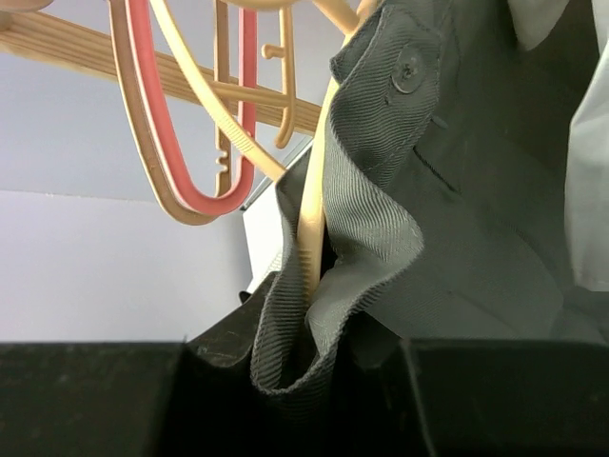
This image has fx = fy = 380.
1. Can you tell how far the spot at (x=90, y=70) is from the camera?
A. 26.3 centimeters
B. 39.1 centimeters
B. 39.1 centimeters
2. Less than 200 centimeters from the camera: is that where the spot at (x=181, y=226) is?
A. Yes
B. No
A. Yes
3. If I'm looking through this camera, how far away is the spot at (x=83, y=332)?
A. 81.0 centimeters
B. 434.9 centimeters
C. 141.8 centimeters
D. 248.3 centimeters
A. 81.0 centimeters
4. Distance of the spot at (x=112, y=219) from the lens?
A. 95.9 centimeters
B. 149.7 centimeters
A. 95.9 centimeters
5. the depth at the spot at (x=296, y=420)?
A. 6.9 centimeters
B. 3.8 centimeters
A. 6.9 centimeters
6. At what distance from the camera does the spot at (x=417, y=237) appear?
A. 4.7 centimeters
B. 9.0 centimeters
B. 9.0 centimeters
7. How far into the scene is the spot at (x=62, y=240), counting from the camera?
A. 134.6 centimeters
B. 86.7 centimeters
B. 86.7 centimeters
